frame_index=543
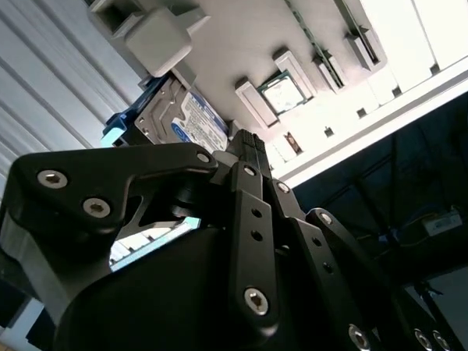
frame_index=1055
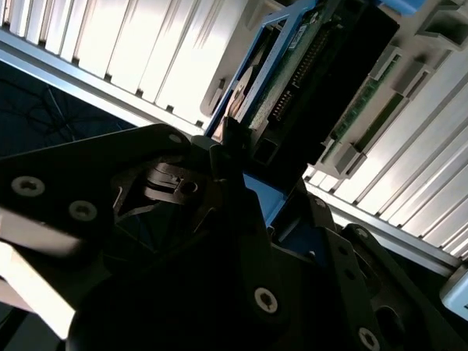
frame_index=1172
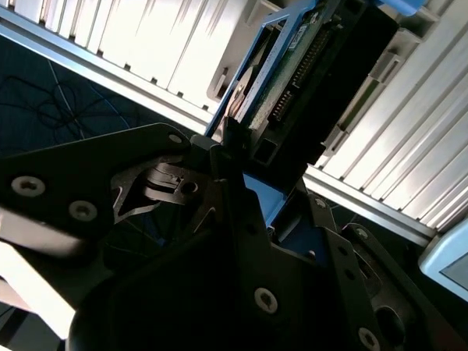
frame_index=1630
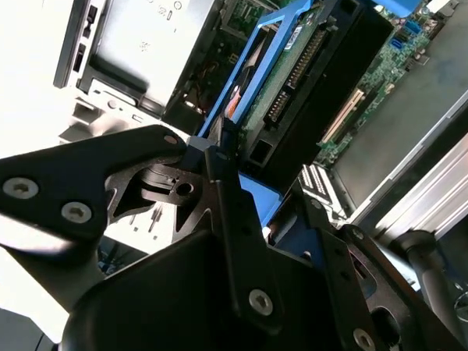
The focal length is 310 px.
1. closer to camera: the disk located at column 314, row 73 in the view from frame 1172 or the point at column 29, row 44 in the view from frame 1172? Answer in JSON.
{"result": "disk located at column 314, row 73 in the view from frame 1172"}
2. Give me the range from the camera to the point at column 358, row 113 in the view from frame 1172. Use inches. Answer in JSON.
{"result_in": 17.0}
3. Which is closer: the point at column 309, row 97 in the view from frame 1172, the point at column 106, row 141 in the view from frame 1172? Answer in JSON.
{"result": "point at column 106, row 141 in the view from frame 1172"}
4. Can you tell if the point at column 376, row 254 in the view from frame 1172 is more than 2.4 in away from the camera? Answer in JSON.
{"result": true}
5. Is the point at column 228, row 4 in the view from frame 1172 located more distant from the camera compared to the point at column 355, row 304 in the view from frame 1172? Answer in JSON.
{"result": true}
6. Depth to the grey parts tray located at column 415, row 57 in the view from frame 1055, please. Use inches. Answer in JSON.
{"result_in": 13.0}
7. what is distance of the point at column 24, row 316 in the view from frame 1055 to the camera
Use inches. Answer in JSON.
{"result_in": 39.5}
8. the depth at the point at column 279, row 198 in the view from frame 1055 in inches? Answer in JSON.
{"result_in": 5.0}
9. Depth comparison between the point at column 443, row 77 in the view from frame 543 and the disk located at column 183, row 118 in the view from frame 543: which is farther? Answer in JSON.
{"result": "point at column 443, row 77 in the view from frame 543"}
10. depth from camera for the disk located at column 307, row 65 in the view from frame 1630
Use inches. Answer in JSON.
{"result_in": 4.7}
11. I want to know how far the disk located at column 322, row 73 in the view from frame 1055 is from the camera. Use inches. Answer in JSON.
{"result_in": 4.4}
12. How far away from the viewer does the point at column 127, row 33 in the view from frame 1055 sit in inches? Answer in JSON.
{"result_in": 13.2}
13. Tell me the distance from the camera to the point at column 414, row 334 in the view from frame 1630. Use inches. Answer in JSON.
{"result_in": 3.6}
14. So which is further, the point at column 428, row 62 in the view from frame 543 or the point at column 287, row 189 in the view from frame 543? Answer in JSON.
{"result": "point at column 428, row 62 in the view from frame 543"}
